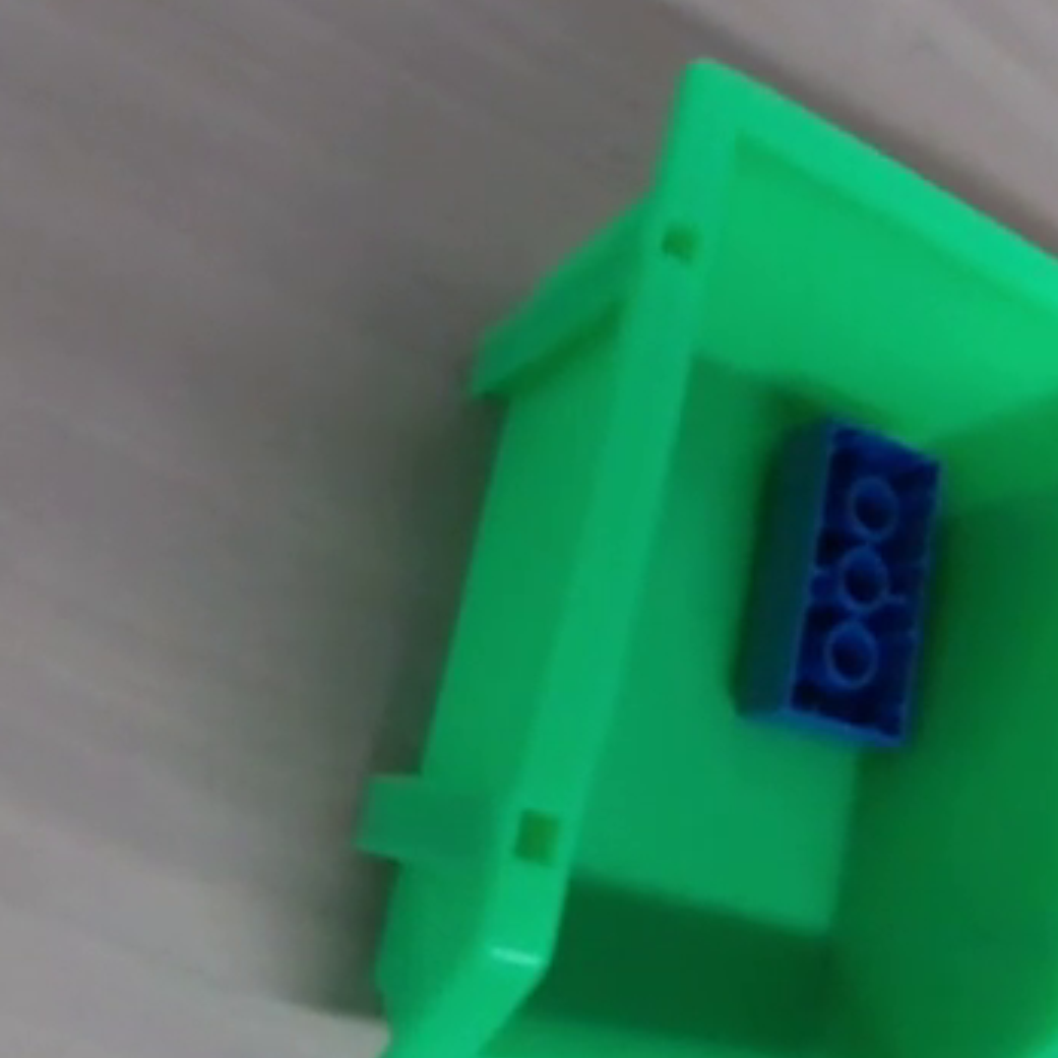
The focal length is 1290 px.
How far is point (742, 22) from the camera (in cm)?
30.3
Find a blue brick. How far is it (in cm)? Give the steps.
Location: (846, 586)
Endpoints: (820, 729), (865, 428)
Apparent span = √((865 - 820)² + (729 - 428)²) = 304 px
Real span ≈ 6.4 cm
Distance from the camera = focal length · real span / apparent span = 1290 · 6.4 / 304 = 27.2 cm
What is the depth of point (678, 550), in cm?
26.8
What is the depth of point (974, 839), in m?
0.24
